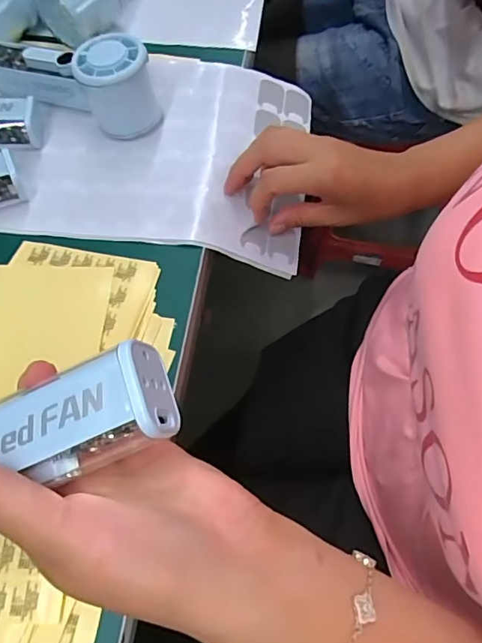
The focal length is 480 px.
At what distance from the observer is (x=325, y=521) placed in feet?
1.37

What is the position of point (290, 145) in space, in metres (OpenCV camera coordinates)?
(0.037, -0.131, 0.350)

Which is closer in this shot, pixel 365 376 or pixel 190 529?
pixel 190 529

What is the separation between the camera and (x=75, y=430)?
0.18 meters

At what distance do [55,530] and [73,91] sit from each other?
1.156 feet

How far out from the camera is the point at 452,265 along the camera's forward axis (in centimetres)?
22.7

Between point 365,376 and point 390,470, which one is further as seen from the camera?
point 365,376

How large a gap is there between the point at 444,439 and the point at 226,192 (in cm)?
24.4

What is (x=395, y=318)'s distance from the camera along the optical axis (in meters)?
0.39

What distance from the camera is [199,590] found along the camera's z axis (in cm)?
16.1

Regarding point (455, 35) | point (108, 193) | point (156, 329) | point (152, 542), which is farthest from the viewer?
point (455, 35)

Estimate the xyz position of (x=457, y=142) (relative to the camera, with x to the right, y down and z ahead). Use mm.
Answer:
(168, -139, 361)

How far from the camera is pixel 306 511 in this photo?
436mm

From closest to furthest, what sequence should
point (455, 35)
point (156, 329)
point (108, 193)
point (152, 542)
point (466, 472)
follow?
1. point (152, 542)
2. point (466, 472)
3. point (156, 329)
4. point (108, 193)
5. point (455, 35)

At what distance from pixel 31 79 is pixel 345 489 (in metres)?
0.45

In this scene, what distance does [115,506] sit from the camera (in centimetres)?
17.9

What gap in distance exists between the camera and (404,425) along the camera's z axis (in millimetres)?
342

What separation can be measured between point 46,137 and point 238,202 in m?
0.18

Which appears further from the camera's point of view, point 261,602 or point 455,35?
point 455,35

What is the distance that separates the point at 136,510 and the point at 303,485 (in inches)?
12.39

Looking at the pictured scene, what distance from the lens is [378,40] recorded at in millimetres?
666

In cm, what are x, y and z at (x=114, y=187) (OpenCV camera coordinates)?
(-10.1, -10.7, 38.1)

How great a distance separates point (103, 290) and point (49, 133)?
6.76 inches
